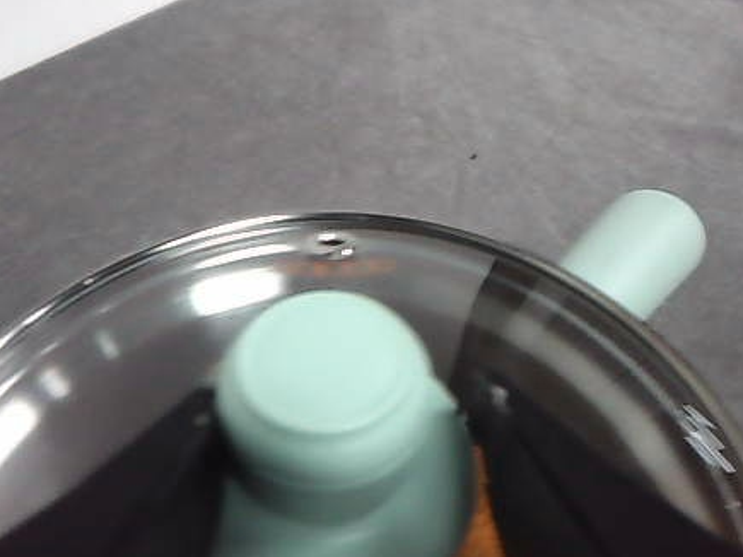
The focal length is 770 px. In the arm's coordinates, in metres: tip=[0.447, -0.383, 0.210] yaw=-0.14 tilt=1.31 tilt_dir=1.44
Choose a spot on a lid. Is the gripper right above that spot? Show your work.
Lid: at (70, 386)
Spot straight below the gripper: (360, 399)
Error right in the picture ≈ -0.063 m
Error up in the picture ≈ 0.032 m
Picture right, in the arm's axes = (cos(yaw), sin(yaw)) = (cos(-0.14), sin(-0.14)) = (0.990, -0.140)
Picture up, in the arm's axes = (-sin(yaw), cos(yaw)) = (0.140, 0.990)
Move = error right · picture right + error up · picture up = -0.063 · (0.990, -0.140) + 0.032 · (0.140, 0.990) = (-0.058, 0.041) m
New position = tip + move = (0.447, -0.383) + (-0.058, 0.041) = (0.389, -0.342) m
Length of the move = √((-0.058)² + 0.041²) = 0.071 m
Lined up (within 0.02 m)? 0.071 ≥ 0.02, so no
